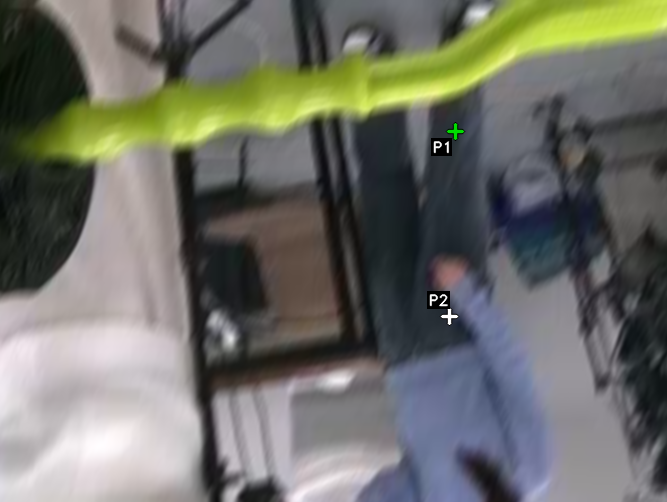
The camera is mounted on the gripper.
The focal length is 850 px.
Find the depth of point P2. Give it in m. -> Approximately 2.20 meters.
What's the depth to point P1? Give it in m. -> Approximately 2.28 meters.
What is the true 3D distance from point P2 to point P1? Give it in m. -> Approximately 0.50 meters.
